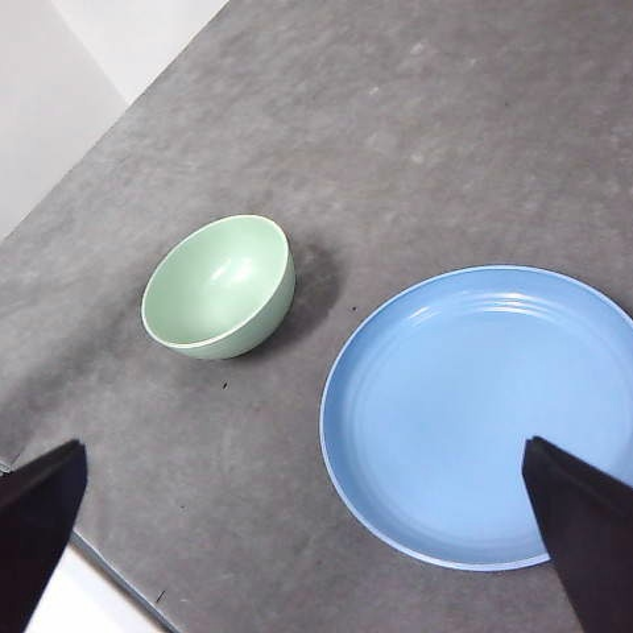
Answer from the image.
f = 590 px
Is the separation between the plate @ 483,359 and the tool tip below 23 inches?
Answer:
Yep
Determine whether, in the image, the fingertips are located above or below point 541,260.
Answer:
Below
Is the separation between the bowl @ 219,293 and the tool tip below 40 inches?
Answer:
Yep
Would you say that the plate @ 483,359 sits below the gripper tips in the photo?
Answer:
Nope
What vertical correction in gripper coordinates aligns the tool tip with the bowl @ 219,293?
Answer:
Down by 4.2 inches
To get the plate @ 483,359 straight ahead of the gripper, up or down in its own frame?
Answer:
Down
